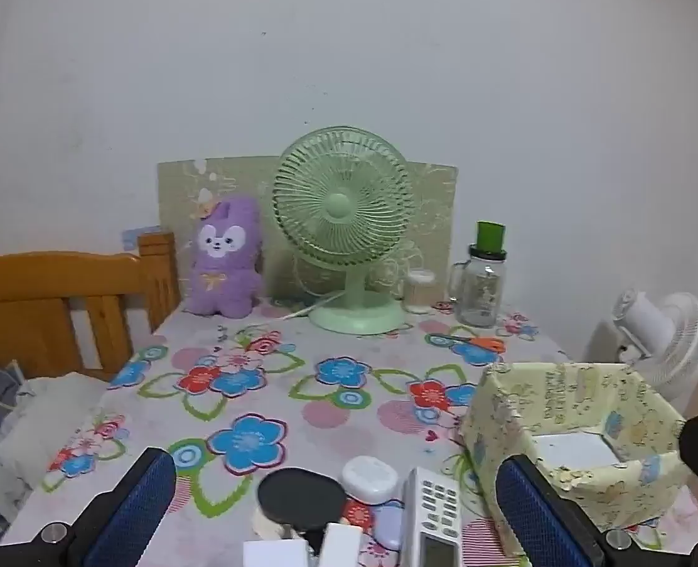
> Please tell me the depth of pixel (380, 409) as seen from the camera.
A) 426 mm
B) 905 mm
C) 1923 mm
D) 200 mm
A) 426 mm
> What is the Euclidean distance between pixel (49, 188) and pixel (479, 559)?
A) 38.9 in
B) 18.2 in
A) 38.9 in
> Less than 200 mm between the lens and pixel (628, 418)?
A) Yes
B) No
B) No
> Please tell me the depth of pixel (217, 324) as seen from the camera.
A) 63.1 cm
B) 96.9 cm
A) 63.1 cm
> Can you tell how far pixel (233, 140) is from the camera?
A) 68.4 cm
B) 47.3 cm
A) 68.4 cm
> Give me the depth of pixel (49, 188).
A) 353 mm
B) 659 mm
B) 659 mm
